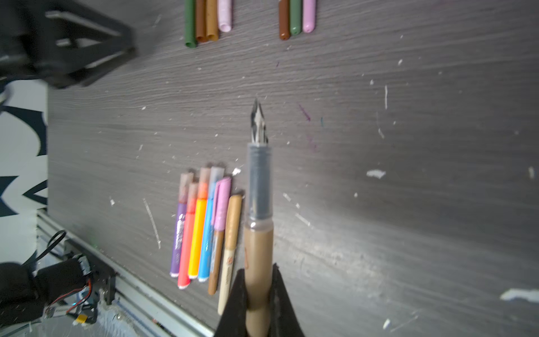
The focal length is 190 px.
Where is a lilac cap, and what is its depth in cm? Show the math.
Pixel: (221, 194)
Edges: (216, 230), (224, 177)
Apparent span = √((224 - 216)² + (230 - 177)²) = 54 px
True span ≈ 5.8 cm
Distance from the camera = focal length · true span / apparent span = 190 · 5.8 / 54 = 20.4 cm
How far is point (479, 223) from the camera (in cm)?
12.7
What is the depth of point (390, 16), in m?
0.146
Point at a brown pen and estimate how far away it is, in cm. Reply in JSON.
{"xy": [199, 11], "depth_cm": 21.9}
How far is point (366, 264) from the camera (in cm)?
15.9
